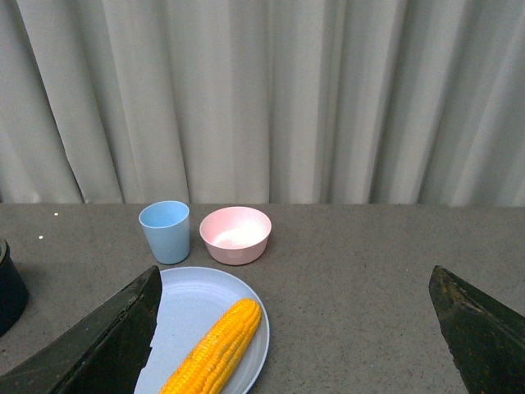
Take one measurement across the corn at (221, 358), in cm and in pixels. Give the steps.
True size ≈ 4.6 cm
Edge pixels: (200, 341), (234, 369)
Apparent size = √((234 − 200)² + (369 − 341)²) = 44 px
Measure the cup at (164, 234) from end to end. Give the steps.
True size ≈ 10.5 cm
Edge pixels: (164, 201), (164, 263)
Apparent size = 263 − 201 = 62 px
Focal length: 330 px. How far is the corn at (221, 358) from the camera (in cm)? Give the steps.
Depth = focal length × true size ÷ apparent size = 330 × 4.6 ÷ 44 = 34.5 cm
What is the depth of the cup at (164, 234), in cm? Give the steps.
Depth = focal length × true size ÷ apparent size = 330 × 10.5 ÷ 62 = 55.9 cm
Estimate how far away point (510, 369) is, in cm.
7.1
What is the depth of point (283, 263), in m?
0.540
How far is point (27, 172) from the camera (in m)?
0.676
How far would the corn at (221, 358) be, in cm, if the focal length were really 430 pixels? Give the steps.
Depth = focal length × true size ÷ apparent size = 430 × 4.6 ÷ 44 = 45.0 cm
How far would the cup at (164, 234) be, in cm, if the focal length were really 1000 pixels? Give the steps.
Depth = focal length × true size ÷ apparent size = 1000 × 10.5 ÷ 62 = 169.4 cm
